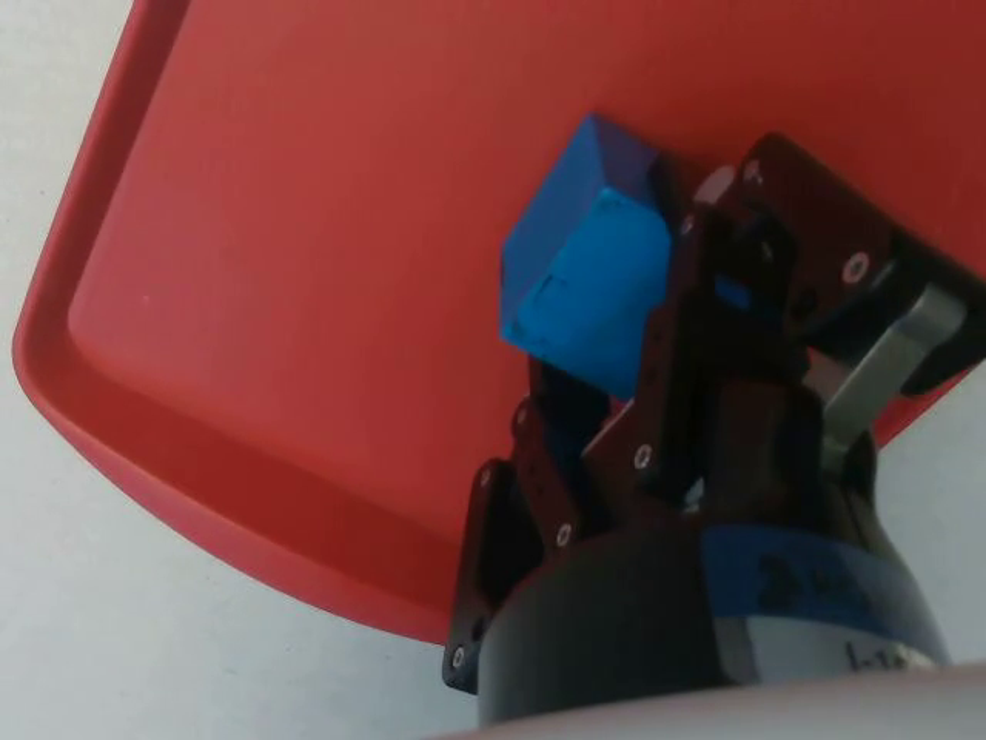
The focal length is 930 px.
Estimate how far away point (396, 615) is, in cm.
35.2
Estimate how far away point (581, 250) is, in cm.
22.7
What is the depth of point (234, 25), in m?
0.253
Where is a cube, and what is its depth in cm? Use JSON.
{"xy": [593, 278], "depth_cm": 23.1}
